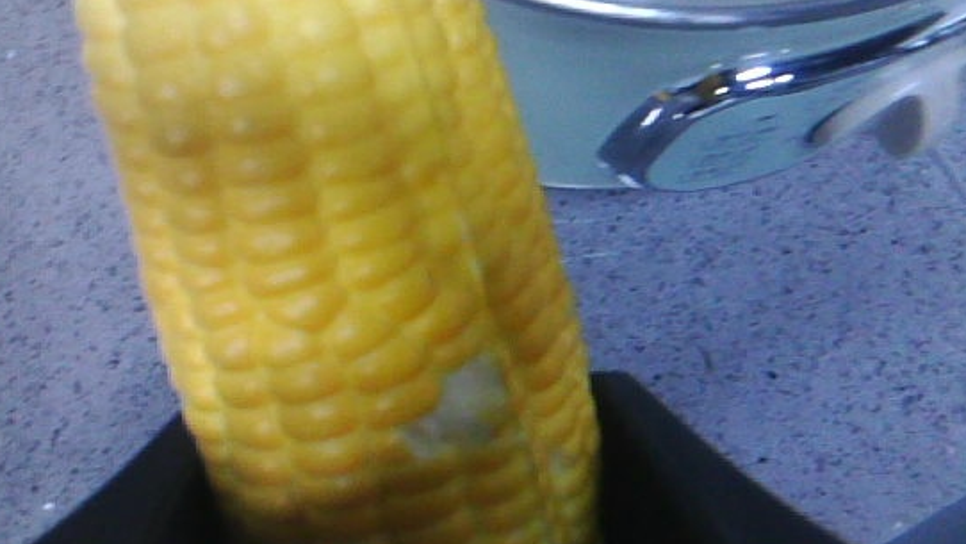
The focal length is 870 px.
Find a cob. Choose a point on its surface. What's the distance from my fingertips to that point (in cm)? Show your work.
Where the fingertips would meet: pixel (415, 432), depth ~ 12.0 cm
Cob: pixel (352, 275), depth ~ 8.1 cm
Forward = object depth - fingertip depth = 8.1 - 12.0 = -3.9 cm
Right of the fingertips ~ -0.6 cm
Down from the fingertips ~ -2.4 cm
Total distance = sqrt(forward**2 + right**2 + down**2) = sqrt((-3.9)**2 + (-0.6)**2 + (-2.4)**2) = 4.6 cm
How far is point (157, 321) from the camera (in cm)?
9.0
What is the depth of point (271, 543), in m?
0.091
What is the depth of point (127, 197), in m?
0.086
